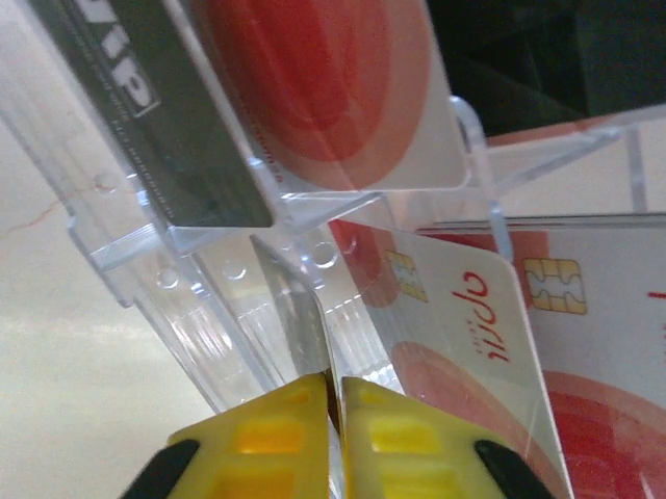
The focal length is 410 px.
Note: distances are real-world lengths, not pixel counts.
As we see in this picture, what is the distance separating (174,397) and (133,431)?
2.1 centimetres

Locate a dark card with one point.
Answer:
(168,115)

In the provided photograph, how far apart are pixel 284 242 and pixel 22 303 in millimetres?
88

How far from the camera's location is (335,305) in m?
0.158

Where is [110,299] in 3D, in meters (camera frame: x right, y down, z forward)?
(-0.076, 0.017, 0.140)

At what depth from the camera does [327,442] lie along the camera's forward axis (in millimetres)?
65

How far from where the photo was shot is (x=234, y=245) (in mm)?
145

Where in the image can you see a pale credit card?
(467, 333)

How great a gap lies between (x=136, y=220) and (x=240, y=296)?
0.044 metres

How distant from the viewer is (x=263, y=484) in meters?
0.060

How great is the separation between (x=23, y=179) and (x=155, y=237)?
0.134 feet

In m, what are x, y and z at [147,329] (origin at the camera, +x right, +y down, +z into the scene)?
(-0.066, 0.029, 0.147)

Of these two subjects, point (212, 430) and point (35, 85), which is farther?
point (35, 85)

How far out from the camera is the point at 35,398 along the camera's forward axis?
0.473ft

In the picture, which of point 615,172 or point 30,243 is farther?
point 615,172

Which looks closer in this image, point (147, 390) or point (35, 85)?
point (35, 85)

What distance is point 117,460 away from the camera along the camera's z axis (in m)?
0.160

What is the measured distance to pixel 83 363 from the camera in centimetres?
14.5

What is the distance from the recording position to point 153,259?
0.140m
